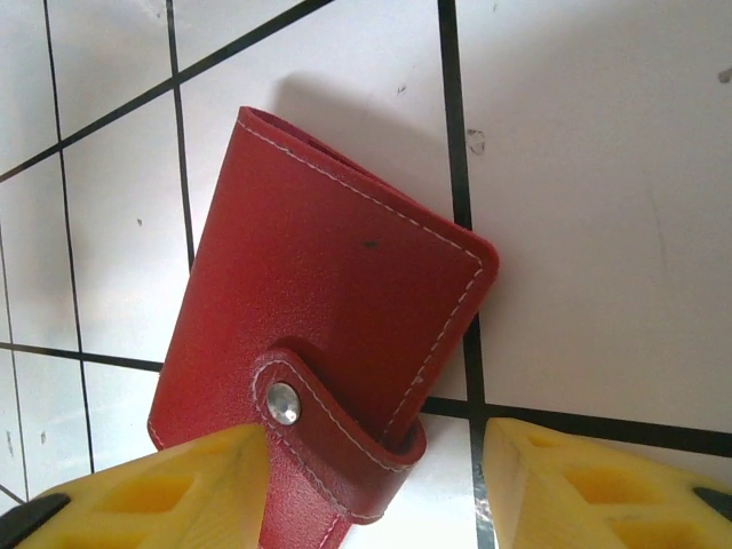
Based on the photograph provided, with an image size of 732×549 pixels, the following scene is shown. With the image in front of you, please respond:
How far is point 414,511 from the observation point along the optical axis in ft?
0.35

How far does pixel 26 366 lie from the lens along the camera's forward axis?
0.26 meters

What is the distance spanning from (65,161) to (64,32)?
0.185 ft

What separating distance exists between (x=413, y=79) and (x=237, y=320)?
70 millimetres

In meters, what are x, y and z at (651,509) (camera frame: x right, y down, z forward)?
(0.037, 0.030, 0.058)

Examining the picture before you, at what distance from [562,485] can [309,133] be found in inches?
3.79

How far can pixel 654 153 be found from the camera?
0.07 m

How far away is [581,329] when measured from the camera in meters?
0.08

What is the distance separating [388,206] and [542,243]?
30 millimetres

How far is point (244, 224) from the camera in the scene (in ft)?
0.35

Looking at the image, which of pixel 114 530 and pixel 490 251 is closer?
pixel 114 530

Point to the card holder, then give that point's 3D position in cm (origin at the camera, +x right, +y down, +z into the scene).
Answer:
[333, 286], at (-0.7, 0.1, 9.4)

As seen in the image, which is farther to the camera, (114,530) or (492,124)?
(492,124)

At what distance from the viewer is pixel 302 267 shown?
0.10 metres

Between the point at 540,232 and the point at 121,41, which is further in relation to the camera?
the point at 121,41

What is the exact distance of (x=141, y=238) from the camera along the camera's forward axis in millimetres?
173

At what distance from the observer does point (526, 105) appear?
0.09 metres

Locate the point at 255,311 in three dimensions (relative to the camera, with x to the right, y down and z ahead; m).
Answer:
(-0.026, 0.008, 0.107)
